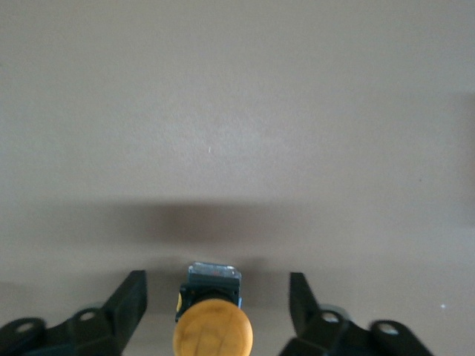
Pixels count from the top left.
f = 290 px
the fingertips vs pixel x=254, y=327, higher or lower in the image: higher
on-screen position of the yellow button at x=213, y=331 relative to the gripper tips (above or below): below
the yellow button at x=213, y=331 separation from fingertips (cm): 2.9
